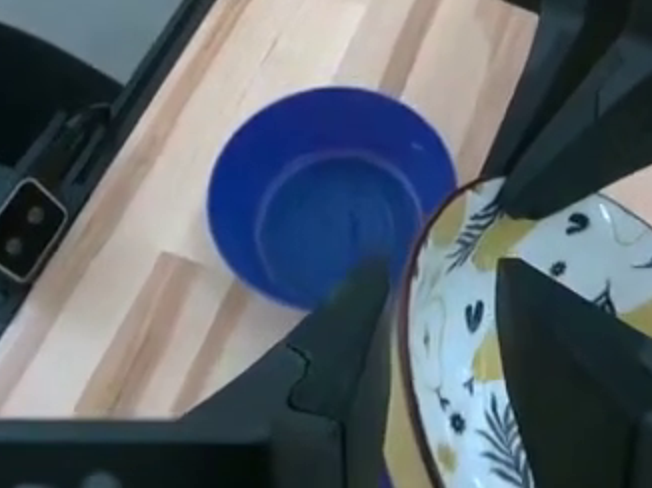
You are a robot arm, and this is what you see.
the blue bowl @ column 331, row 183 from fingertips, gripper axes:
Left: 39 mm, then down: 77 mm, then forward: 232 mm.
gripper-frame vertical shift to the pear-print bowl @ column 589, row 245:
Down: 33 mm.
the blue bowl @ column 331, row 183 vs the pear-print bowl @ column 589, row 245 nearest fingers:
The pear-print bowl.
